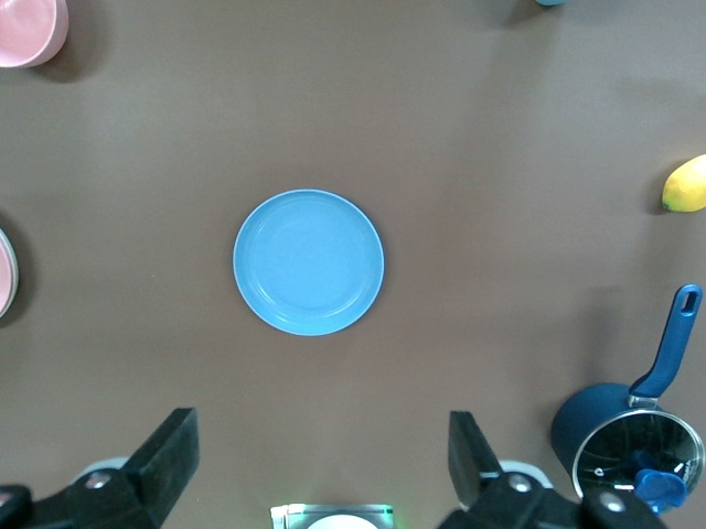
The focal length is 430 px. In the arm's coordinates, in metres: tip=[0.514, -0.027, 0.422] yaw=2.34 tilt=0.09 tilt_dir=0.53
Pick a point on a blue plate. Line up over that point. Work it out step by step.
Blue plate: at (307, 252)
Spot straight below the gripper: (351, 246)
Error right in the image: about -0.060 m
Error up in the image: about -0.009 m
Image right, in the arm's axes = (cos(yaw), sin(yaw)) = (cos(2.34), sin(2.34)) = (-0.696, 0.718)
Image up, in the arm's axes = (-sin(yaw), cos(yaw)) = (-0.718, -0.696)
Move = error right * image right + error up * image up = -0.060 * (-0.696, 0.718) + (-0.009) * (-0.718, -0.696) = (0.048, -0.037) m
New position = tip + move = (0.514, -0.027) + (0.048, -0.037) = (0.562, -0.064) m
Distance to move = sqrt(0.048^2 + (-0.037)^2) = 0.061 m
Lined up to begin with (within 0.02 m)? 0.061 >= 0.02, so no
